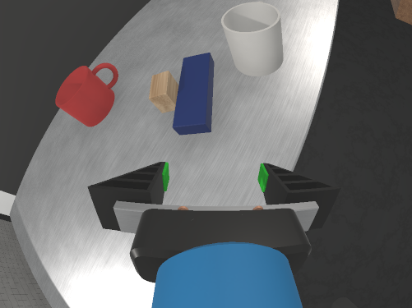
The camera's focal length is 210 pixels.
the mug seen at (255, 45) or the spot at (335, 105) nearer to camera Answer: mug seen at (255, 45)
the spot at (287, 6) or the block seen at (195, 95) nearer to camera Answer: block seen at (195, 95)
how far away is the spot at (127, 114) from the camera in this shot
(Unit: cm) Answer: 32.5
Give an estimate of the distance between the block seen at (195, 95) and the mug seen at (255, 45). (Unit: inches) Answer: 4.0
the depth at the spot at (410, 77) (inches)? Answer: 31.0
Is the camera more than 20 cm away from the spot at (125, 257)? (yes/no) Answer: Yes
